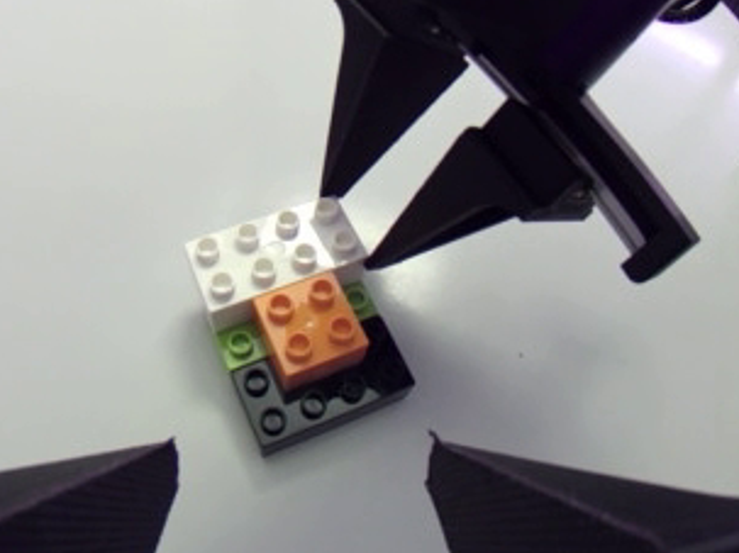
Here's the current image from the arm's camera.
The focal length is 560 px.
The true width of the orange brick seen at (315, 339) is 1.2 inches.
